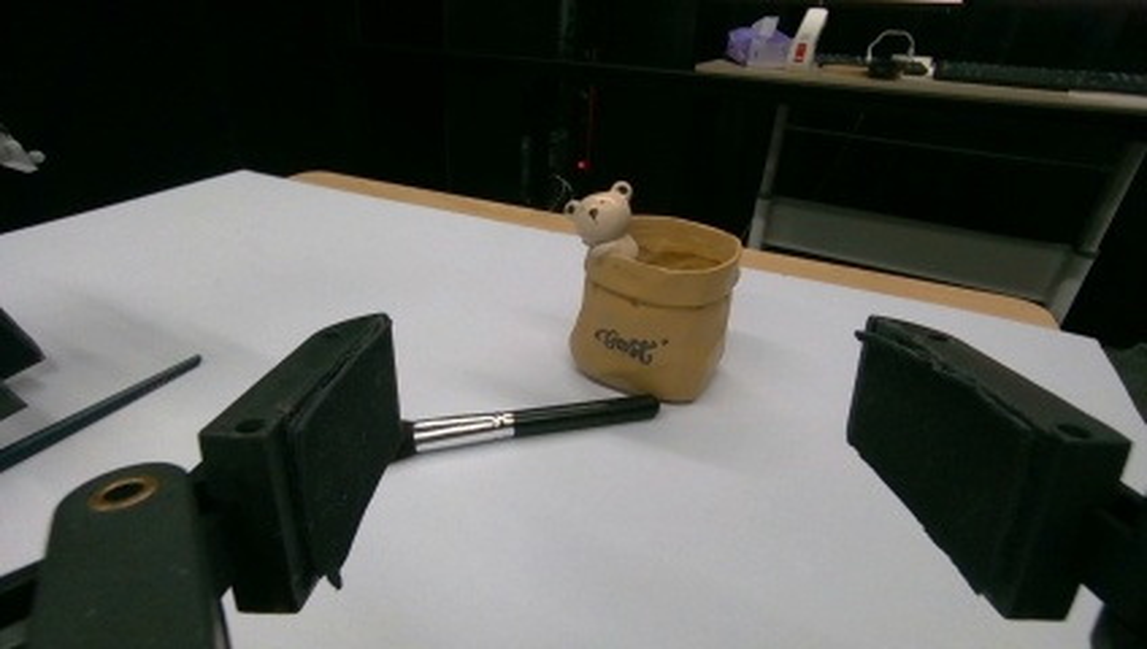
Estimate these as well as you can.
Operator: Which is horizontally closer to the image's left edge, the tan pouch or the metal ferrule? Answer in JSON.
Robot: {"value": "the metal ferrule"}
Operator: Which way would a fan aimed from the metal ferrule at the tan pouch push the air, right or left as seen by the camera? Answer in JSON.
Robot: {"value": "right"}
